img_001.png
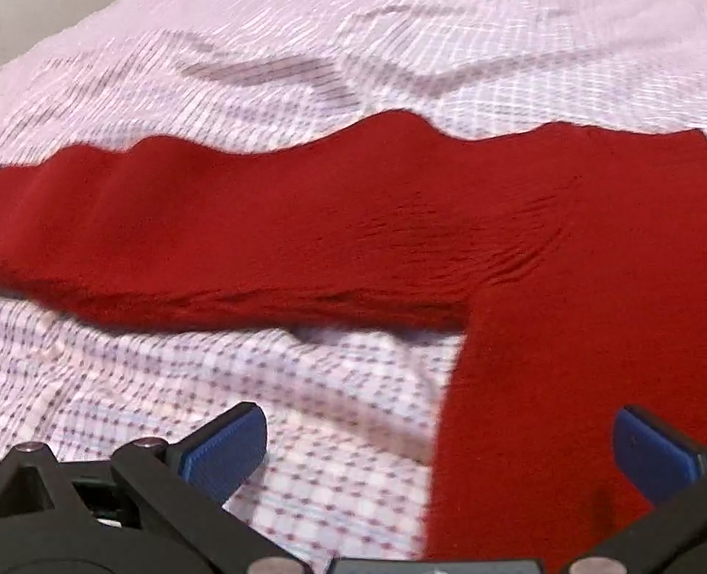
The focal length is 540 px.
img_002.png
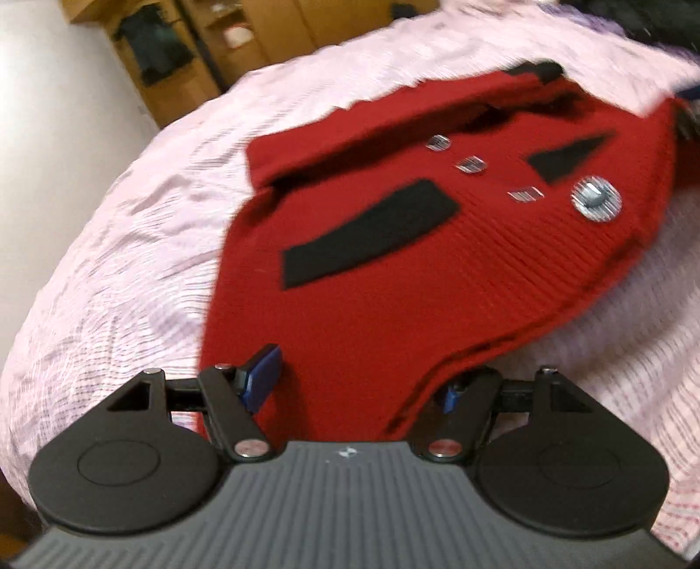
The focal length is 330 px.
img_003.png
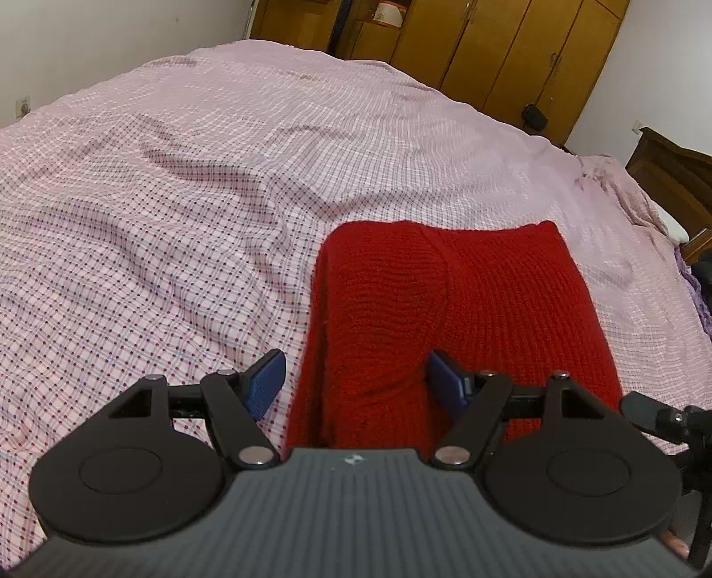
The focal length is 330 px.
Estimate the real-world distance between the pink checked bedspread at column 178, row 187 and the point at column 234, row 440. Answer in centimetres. 24.8
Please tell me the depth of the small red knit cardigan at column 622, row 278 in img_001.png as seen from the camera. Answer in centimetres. 23.7
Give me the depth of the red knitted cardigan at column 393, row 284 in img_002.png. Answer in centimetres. 16.3
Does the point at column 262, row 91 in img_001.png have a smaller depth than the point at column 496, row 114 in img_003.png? yes
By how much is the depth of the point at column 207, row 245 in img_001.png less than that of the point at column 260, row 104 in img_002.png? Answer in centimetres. 45.7
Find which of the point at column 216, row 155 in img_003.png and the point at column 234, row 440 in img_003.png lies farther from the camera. point at column 216, row 155 in img_003.png
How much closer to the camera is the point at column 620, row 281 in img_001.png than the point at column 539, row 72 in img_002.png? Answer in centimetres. 4.6
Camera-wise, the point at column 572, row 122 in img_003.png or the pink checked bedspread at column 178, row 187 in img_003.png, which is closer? pink checked bedspread at column 178, row 187 in img_003.png
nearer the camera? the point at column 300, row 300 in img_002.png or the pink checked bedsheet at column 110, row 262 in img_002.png point at column 300, row 300 in img_002.png
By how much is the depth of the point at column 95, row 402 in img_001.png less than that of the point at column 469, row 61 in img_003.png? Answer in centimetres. 183.4
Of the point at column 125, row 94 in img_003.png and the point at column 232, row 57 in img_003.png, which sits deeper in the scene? point at column 232, row 57 in img_003.png
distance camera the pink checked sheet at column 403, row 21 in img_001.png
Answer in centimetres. 49.4
